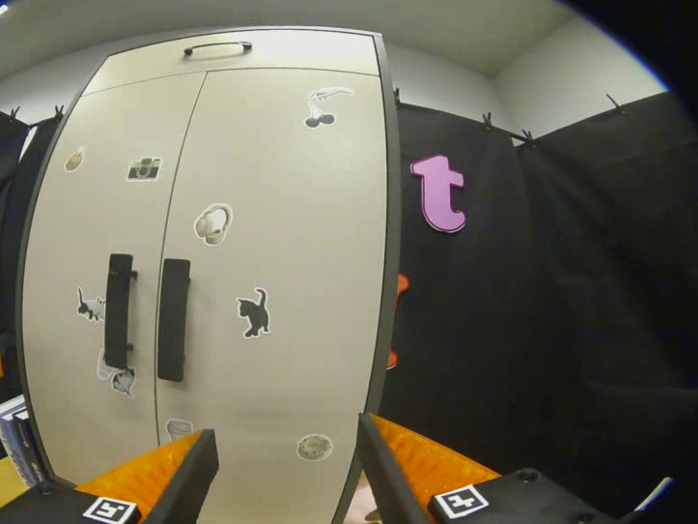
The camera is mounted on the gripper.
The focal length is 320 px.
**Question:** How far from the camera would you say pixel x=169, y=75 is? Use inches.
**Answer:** Somewhere near 13 in.

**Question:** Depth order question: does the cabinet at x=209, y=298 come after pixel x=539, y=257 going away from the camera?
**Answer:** No

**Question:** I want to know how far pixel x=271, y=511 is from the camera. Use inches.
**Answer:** 11 in.

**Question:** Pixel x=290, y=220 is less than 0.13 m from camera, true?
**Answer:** No

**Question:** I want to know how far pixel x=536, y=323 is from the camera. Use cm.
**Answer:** About 83 cm from the camera.

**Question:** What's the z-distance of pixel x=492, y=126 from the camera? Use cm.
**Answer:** Somewhere near 94 cm.

